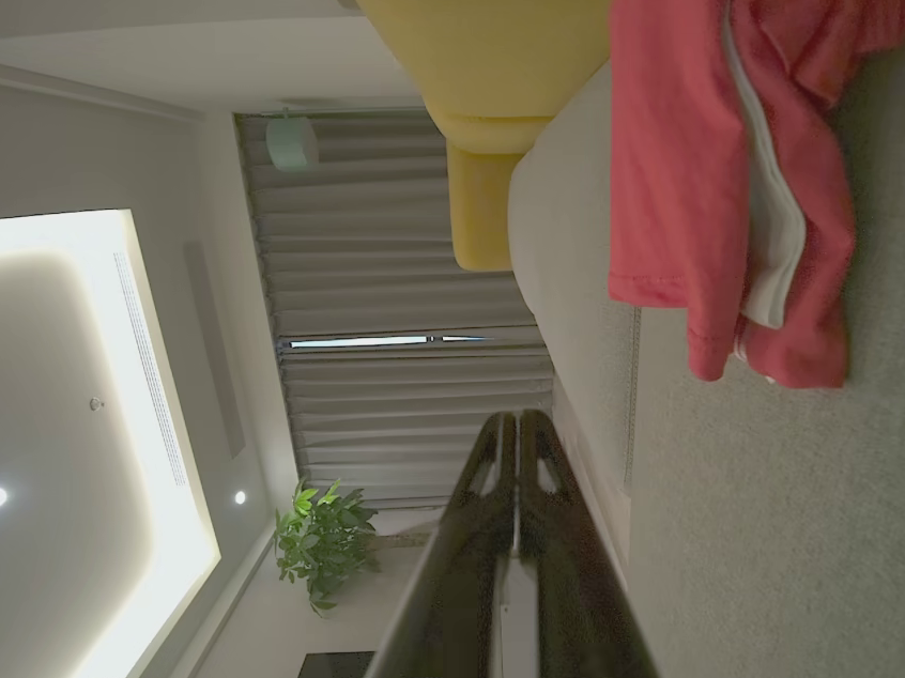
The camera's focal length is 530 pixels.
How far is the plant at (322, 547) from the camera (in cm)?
336.2
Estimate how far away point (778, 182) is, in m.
0.155
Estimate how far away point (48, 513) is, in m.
2.077
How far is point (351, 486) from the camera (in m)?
4.243
